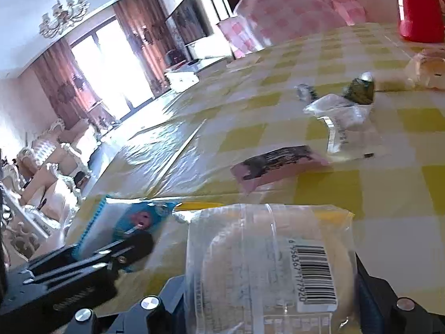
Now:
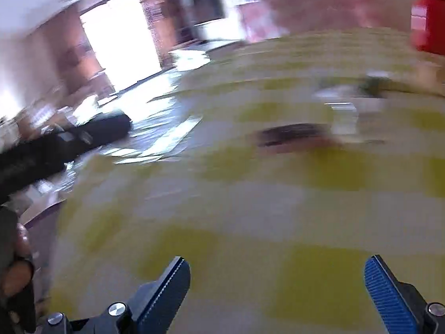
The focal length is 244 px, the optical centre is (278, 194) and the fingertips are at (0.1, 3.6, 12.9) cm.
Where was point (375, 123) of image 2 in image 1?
[367, 133]
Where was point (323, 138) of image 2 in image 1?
[307, 162]
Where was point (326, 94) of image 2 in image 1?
[313, 106]
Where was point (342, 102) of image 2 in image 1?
[329, 115]
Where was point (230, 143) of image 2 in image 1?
[217, 176]
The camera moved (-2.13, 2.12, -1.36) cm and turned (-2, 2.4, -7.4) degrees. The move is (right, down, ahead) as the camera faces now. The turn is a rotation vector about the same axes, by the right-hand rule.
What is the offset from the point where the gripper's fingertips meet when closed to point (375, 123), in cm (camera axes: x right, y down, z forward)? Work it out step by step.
In image 1: (367, 133)
Lens distortion: too large to triangulate
Depth ~ 26.3 cm
Right of the camera ~ 11.4 cm
Down from the camera ~ -8.3 cm
Offset = (right, down, depth) - fingertips = (11.4, -8.3, 26.3) - (0.1, 3.6, 12.9) = (11.3, -11.9, 13.4) cm
Between the fingers? no
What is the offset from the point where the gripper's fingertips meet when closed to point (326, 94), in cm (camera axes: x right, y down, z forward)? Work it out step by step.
In image 1: (313, 106)
Lens distortion: too large to triangulate
Depth ~ 30.9 cm
Right of the camera ~ 6.6 cm
Down from the camera ~ -13.7 cm
Offset = (right, down, depth) - fingertips = (6.6, -13.7, 30.9) - (0.1, 3.6, 12.9) = (6.5, -17.3, 18.0) cm
Between the fingers? no
